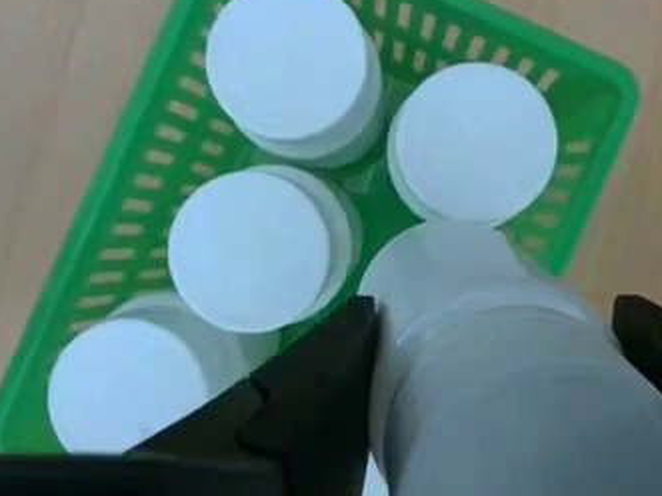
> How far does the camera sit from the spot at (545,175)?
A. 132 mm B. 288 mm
A.
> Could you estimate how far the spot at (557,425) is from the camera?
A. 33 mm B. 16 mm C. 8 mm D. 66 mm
D.
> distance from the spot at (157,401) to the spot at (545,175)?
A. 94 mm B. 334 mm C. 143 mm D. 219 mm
A.
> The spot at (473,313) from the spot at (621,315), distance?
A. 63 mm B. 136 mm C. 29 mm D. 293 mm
C.
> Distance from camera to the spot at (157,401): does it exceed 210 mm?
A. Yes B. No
B.
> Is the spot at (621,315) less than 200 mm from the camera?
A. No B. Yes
B.
